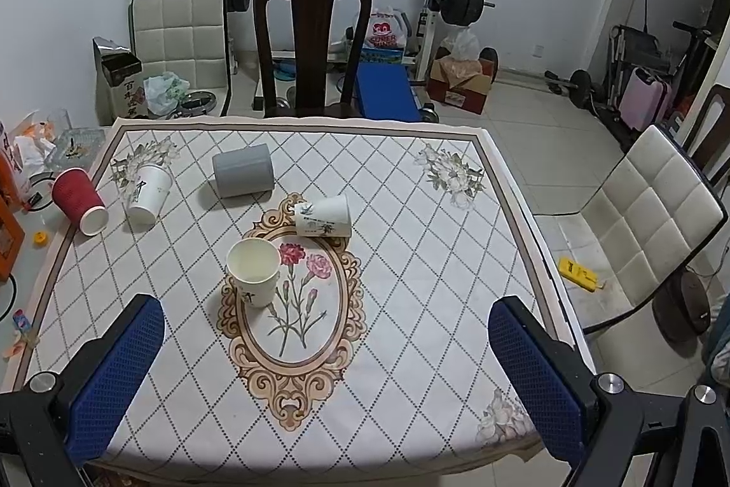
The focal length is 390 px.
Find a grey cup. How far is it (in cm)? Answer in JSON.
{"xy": [243, 169], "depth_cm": 64.2}
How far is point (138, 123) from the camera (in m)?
0.838
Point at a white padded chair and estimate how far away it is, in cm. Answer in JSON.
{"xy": [647, 225], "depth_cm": 83.1}
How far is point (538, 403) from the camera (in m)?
0.080
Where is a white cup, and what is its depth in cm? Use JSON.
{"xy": [323, 217], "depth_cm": 59.7}
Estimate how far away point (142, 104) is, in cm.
122.3
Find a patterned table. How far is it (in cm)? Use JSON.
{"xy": [424, 327], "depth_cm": 52.7}
